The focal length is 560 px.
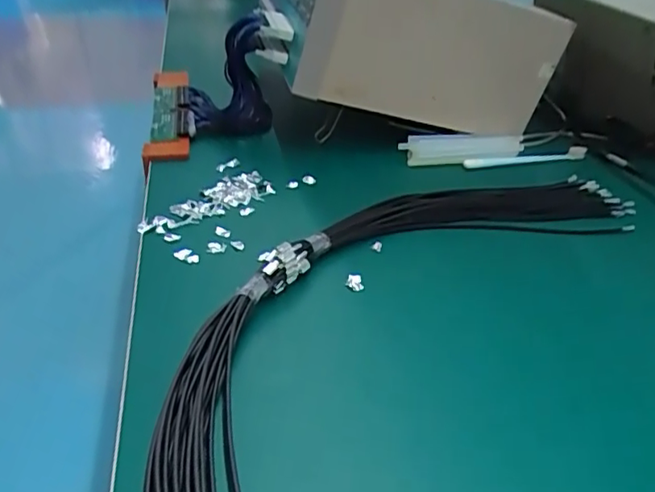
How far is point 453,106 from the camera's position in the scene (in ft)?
2.312

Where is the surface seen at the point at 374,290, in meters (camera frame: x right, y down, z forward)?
(0.045, 0.043, 0.542)

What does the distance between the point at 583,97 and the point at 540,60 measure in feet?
0.614

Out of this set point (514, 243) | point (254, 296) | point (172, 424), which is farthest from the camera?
point (514, 243)

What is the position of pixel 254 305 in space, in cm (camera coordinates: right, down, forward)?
(-6.2, 5.0, 47.6)

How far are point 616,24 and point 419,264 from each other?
41.4 cm

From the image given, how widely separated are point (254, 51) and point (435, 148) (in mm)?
291

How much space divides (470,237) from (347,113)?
252mm

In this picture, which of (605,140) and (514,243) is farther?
(605,140)

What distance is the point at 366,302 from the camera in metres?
0.525

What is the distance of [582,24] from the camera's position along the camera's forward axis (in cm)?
65.6

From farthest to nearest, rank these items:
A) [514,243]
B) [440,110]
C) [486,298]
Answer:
[440,110], [514,243], [486,298]

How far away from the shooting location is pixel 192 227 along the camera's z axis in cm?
60.0

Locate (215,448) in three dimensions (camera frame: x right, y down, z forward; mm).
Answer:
(-73, 132, 367)

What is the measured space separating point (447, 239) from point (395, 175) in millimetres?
207

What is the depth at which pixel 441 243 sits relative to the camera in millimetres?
607

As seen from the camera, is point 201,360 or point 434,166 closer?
point 201,360

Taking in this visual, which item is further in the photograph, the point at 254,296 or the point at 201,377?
the point at 254,296

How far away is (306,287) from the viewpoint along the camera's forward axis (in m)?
0.526

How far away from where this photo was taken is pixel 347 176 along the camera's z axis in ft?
2.803

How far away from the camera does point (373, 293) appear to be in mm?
540

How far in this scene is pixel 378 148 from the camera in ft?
2.577

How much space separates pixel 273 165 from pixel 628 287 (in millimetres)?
433
